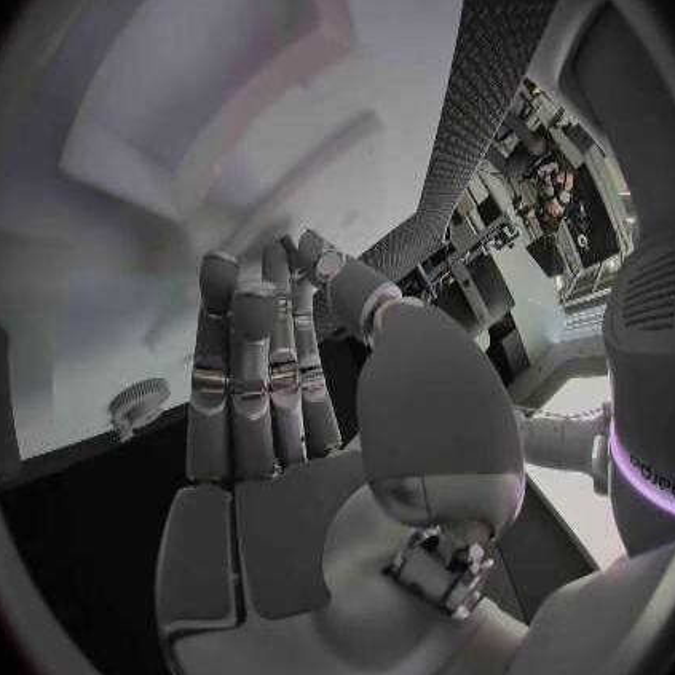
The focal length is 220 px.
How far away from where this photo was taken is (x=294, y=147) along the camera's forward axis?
7.7 centimetres

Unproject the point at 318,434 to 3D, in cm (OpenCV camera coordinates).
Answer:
(-1.0, 4.2, 10.9)

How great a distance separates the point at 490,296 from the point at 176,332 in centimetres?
145.9

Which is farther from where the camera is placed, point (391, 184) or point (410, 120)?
point (391, 184)

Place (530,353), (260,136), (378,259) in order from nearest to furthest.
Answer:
(260,136) < (378,259) < (530,353)

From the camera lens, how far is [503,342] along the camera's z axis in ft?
9.886

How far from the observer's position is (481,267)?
1.142 m

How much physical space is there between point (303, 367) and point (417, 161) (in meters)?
0.153

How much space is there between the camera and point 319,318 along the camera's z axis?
0.399m

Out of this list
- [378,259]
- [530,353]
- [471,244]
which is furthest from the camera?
[530,353]

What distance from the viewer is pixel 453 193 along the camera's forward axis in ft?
0.866

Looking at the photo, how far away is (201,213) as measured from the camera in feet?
0.250

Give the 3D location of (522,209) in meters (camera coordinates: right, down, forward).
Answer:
(2.358, -1.290, 1.907)

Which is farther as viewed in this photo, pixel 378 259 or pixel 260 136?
pixel 378 259

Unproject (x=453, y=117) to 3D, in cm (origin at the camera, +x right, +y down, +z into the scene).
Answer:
(9.0, -13.6, 11.5)

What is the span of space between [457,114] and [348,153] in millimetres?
107

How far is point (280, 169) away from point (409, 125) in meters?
0.084

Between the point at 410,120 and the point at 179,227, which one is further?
the point at 410,120

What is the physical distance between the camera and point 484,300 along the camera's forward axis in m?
1.112

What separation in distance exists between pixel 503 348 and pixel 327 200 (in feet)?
13.453

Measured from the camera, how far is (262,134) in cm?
6.4

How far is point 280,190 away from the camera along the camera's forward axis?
94 millimetres

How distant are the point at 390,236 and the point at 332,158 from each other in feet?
0.644
